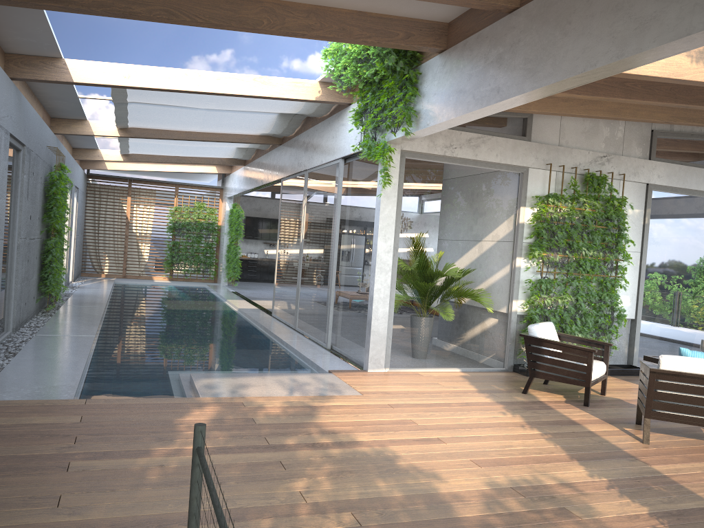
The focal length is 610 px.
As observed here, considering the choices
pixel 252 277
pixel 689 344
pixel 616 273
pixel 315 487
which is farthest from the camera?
pixel 252 277

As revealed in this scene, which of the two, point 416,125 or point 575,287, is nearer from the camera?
point 416,125

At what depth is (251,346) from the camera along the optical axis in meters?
8.89

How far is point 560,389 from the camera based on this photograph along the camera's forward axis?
7.02 meters

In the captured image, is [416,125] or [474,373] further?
[474,373]

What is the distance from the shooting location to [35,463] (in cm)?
372

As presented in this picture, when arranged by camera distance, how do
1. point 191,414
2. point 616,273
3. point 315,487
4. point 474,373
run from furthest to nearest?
point 616,273, point 474,373, point 191,414, point 315,487

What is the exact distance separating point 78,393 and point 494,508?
399 centimetres

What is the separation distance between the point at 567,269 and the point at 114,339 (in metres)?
6.25

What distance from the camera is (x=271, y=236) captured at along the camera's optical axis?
71.5 feet

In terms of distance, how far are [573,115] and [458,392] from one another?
3.70 metres

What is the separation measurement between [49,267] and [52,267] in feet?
0.58

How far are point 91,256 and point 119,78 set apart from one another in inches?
517

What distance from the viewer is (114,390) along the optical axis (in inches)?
232

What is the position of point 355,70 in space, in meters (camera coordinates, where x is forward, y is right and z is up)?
(6.93, 0.04, 2.20)

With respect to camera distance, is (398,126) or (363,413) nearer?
(363,413)

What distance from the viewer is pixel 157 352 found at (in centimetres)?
791

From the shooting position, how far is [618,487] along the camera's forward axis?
4.05 m

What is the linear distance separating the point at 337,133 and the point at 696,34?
6.00 meters

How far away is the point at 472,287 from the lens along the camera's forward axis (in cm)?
770

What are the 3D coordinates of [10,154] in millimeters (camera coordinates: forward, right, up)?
(7435, -4163, 1337)

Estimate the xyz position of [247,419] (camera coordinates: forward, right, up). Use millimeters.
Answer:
(4939, -849, -1262)

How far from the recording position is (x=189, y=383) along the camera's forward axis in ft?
20.8
